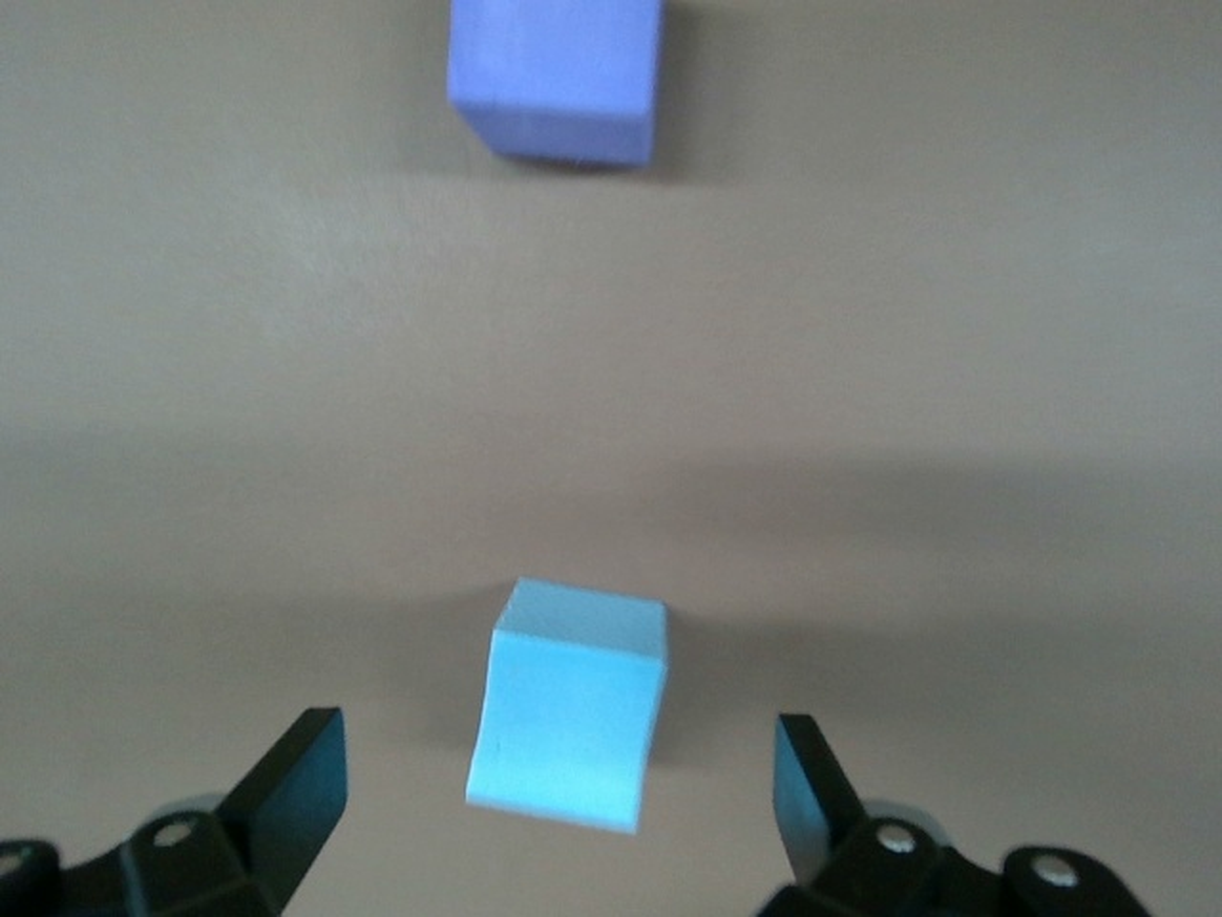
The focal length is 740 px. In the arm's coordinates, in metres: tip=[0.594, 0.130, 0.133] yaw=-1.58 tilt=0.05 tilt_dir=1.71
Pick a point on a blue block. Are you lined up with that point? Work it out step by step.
Blue block: at (579, 654)
Where the gripper would land: (602, 567)
Error right in the picture: about -0.005 m
Error up in the picture: about -0.014 m
Picture right, in the arm's axes = (cos(yaw), sin(yaw)) = (cos(-1.58), sin(-1.58)) = (-0.009, -1.000)
Picture up, in the arm's axes = (-sin(yaw), cos(yaw)) = (1.000, -0.009)
Move = error right * picture right + error up * picture up = -0.005 * (-0.009, -1.000) + (-0.014) * (1.000, -0.009) = (-0.014, 0.005) m
New position = tip + move = (0.594, 0.130) + (-0.014, 0.005) = (0.580, 0.135) m
Distance to move = sqrt((-0.014)^2 + 0.005^2) = 0.015 m
Lined up (within 0.02 m)? 0.015 < 0.02, so yes
